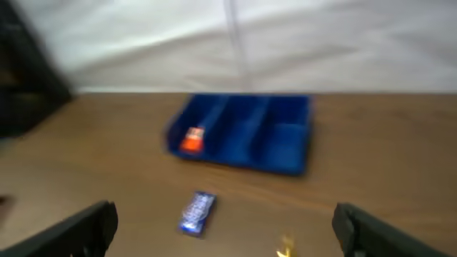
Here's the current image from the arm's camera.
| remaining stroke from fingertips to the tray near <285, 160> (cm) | 31.1 |
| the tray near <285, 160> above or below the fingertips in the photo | above |
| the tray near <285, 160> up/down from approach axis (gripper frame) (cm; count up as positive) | -20.0 |
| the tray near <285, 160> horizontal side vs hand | right |
